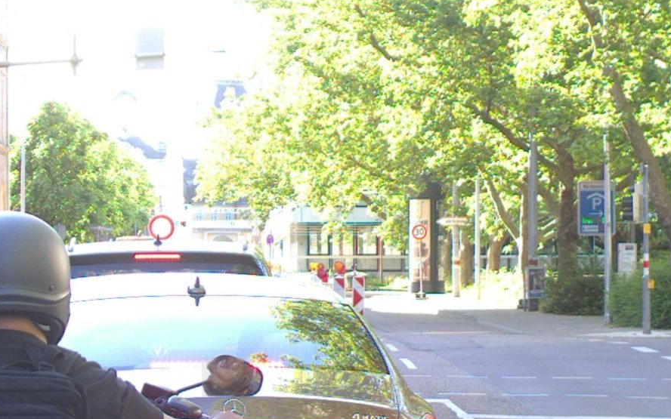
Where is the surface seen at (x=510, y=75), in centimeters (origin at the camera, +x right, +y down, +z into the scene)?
(470, -359, 7013)

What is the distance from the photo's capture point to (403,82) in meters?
75.9

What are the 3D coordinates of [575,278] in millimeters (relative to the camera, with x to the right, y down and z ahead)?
(6631, 1915, 71908)

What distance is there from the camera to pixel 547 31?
5782cm

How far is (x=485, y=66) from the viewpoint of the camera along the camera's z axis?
70.4m

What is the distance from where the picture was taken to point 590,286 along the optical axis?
7175 cm

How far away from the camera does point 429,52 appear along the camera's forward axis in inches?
2849

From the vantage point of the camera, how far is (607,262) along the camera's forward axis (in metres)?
71.3

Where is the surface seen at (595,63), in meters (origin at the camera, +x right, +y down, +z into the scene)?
(5.63, -3.13, 56.38)

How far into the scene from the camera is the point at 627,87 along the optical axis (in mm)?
56462

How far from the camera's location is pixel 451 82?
243 ft

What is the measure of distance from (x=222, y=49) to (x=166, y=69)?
1188 millimetres

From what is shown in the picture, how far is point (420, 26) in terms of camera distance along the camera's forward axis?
78067mm
